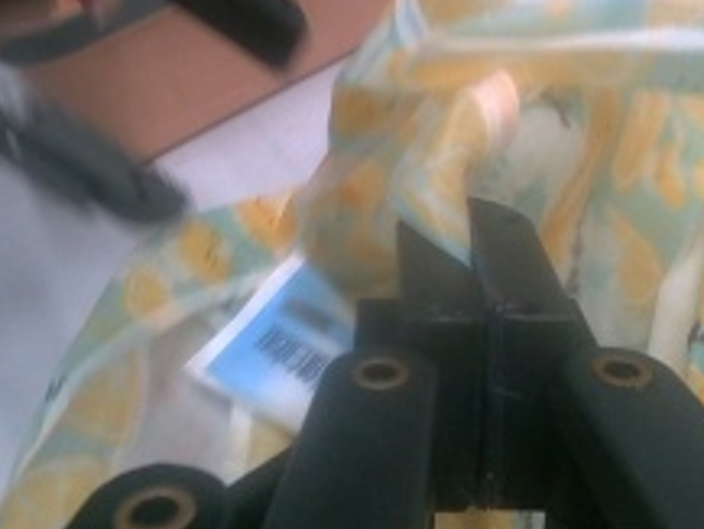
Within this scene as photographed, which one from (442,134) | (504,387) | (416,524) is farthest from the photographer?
(442,134)

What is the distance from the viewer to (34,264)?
0.328m

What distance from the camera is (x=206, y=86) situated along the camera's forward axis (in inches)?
13.39

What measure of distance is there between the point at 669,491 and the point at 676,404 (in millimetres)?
14

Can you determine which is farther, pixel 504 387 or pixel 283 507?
pixel 504 387

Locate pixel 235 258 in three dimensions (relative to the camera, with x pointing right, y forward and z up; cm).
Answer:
(-4.4, 27.4, 0.3)

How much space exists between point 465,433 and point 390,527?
0.093ft

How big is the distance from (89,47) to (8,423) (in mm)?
155

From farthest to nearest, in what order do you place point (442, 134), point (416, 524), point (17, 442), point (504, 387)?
point (17, 442) > point (442, 134) > point (504, 387) > point (416, 524)

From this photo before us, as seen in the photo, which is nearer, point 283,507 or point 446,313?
point 283,507

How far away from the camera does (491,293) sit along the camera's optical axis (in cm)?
8.5

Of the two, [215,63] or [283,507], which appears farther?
[215,63]

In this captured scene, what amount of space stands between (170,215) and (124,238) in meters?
0.022

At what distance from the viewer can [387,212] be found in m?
0.115

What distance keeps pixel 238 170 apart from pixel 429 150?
231 mm

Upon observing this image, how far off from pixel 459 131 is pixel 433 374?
0.192ft

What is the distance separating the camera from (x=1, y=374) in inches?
11.50

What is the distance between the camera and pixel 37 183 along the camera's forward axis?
0.364m

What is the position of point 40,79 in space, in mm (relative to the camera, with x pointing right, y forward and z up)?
(-134, 307, 80)

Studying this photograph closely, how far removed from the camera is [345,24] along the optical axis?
0.356m

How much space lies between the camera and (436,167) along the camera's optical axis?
0.370ft

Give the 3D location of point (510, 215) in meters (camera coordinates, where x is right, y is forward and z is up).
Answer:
(0.026, 0.113, 0.008)

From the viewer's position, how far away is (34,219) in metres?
0.348
